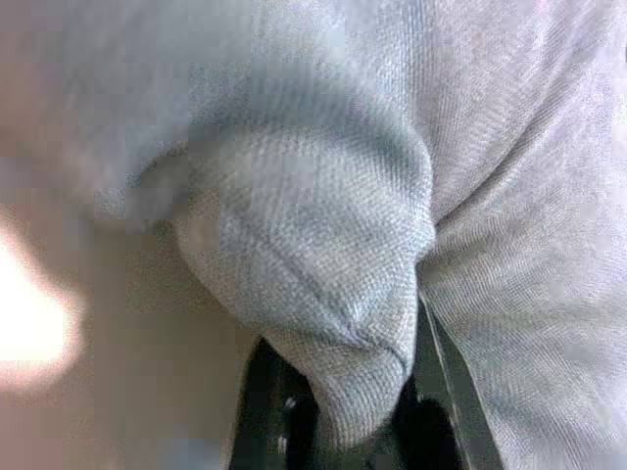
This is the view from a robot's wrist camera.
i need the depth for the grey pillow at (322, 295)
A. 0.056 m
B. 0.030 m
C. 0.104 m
A.
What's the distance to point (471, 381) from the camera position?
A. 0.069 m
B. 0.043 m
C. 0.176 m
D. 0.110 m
A.
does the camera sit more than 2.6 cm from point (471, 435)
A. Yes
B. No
A.
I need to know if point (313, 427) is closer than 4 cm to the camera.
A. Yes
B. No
B.
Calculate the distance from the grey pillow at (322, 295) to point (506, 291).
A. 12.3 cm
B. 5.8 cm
B.
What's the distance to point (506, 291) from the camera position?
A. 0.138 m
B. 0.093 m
B.
